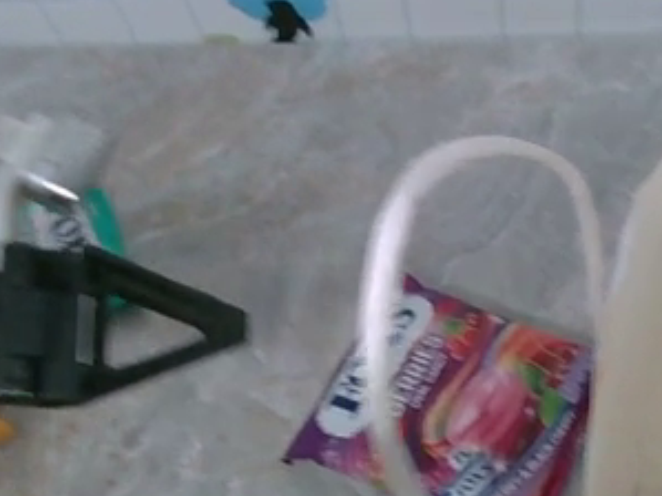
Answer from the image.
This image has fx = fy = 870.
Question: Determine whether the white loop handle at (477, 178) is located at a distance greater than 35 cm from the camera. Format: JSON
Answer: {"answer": true}

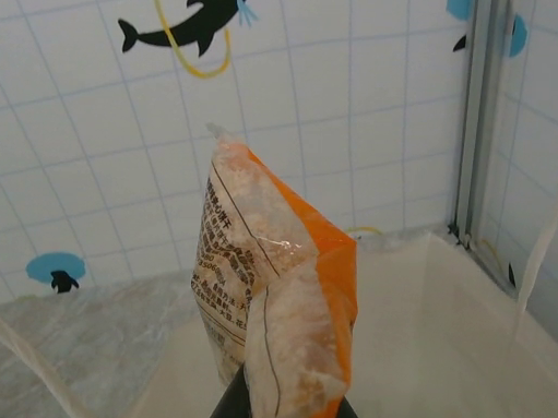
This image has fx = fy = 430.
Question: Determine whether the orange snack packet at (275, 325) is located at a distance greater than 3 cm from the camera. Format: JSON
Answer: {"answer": true}

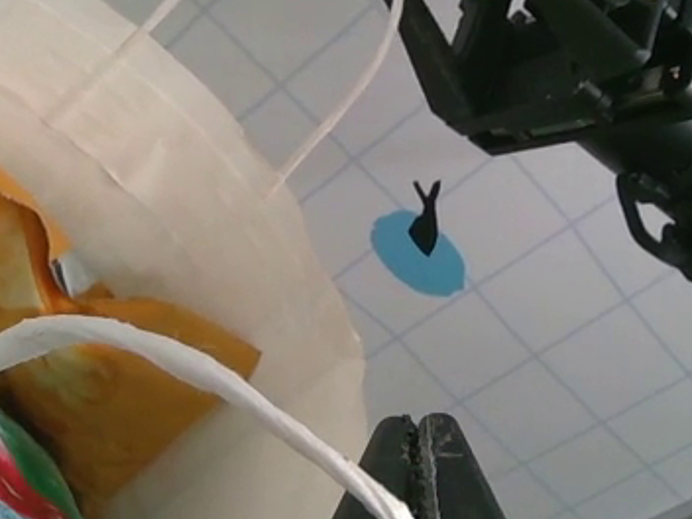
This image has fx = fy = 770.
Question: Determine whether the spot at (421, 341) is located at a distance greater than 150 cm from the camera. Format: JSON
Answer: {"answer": false}

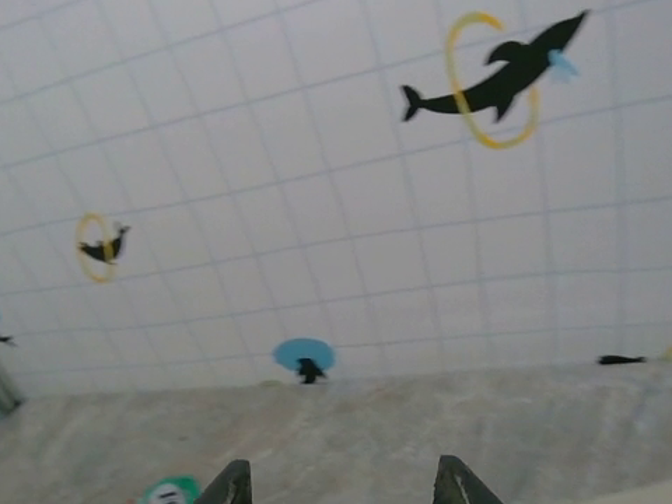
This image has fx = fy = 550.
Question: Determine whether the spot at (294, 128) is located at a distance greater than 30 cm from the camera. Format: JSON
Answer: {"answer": true}

